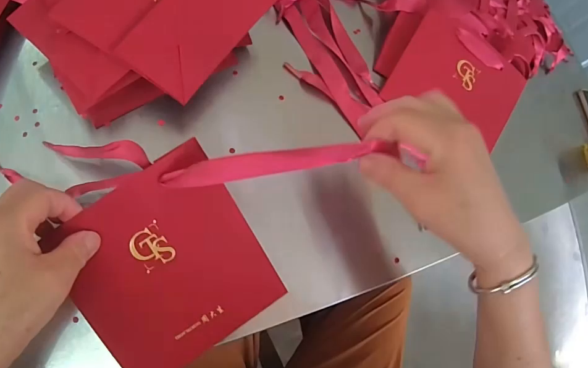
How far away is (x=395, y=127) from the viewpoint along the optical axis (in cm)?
23.7

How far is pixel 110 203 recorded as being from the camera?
0.241 metres

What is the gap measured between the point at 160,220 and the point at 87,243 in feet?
0.182

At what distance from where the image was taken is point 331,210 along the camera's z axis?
1.424 ft

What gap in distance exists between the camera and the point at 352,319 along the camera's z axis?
50.3cm

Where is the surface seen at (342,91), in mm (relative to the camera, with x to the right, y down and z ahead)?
(48, -90, 358)

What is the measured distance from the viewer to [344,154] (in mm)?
265

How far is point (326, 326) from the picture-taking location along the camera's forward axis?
505 mm

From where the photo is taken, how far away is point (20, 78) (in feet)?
0.940

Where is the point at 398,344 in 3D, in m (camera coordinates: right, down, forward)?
(0.158, 0.221, 0.497)

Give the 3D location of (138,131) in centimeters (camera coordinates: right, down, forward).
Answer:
(-14.2, -5.4, 33.3)

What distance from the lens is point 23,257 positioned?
0.568ft

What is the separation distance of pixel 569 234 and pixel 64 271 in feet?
7.304

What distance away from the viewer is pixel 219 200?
0.894ft
